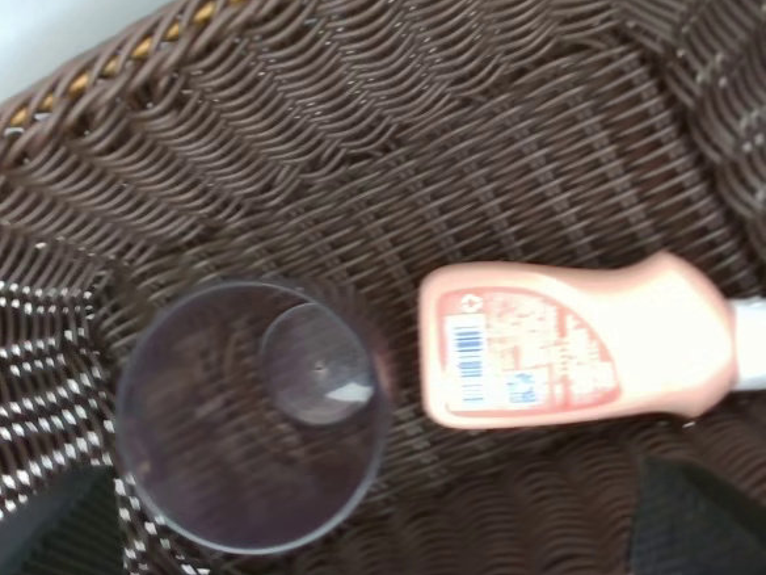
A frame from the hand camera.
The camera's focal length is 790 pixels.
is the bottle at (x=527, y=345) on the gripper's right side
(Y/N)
Y
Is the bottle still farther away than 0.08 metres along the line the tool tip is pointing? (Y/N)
Y
